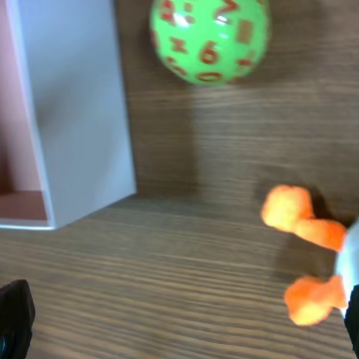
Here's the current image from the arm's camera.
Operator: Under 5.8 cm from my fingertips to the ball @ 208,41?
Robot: No.
